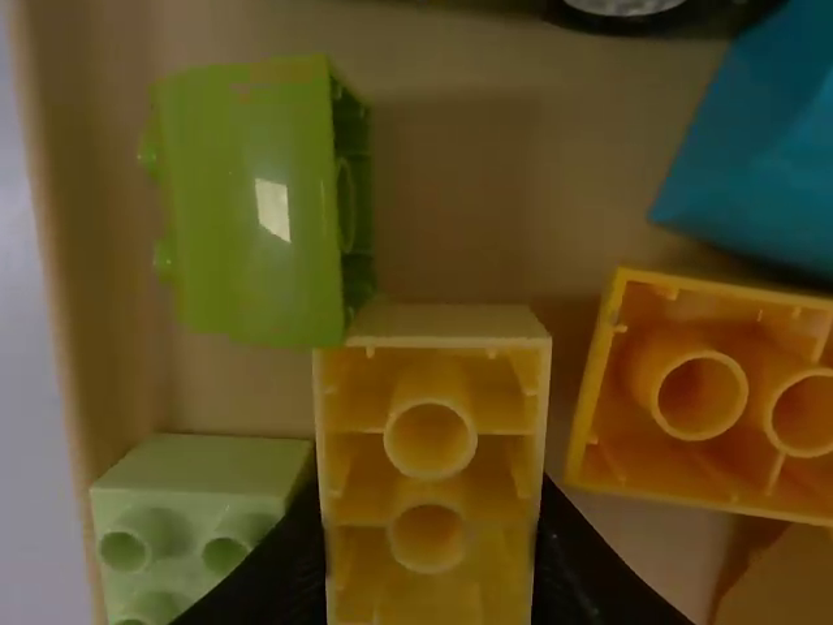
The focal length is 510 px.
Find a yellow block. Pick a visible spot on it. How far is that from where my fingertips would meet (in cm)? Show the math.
Where the fingertips would meet: pixel (430, 502), depth ~ 9.5 cm
Yellow block: pixel (431, 456), depth ~ 7.0 cm
Ahead = object depth - fingertip depth = 7.0 - 9.5 = -2.5 cm
Right of the fingertips ~ 0.0 cm
Down from the fingertips ~ -1.5 cm
Distance = sqrt(ahead**2 + right**2 + down**2) = sqrt((-2.5)**2 + 0.0**2 + (-1.5)**2) = 2.9 cm
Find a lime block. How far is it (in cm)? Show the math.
Location: (254, 210)
Opposite edges: (250, 63), (265, 344)
Span in the image = sqrt((265 - 250)**2 + (344 - 63)**2) = 281 px
Real span ~ 3.4 cm
Distance from the camera = focal length * real span / span in the image = 510 * 3.4 / 281 = 6.2 cm
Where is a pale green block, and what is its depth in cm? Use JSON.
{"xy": [195, 509], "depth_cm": 8.4}
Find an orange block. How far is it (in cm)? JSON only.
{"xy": [710, 389], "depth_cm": 8.1}
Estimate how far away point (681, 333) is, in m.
0.08
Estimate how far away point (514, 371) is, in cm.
7.4
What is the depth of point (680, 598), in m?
0.11
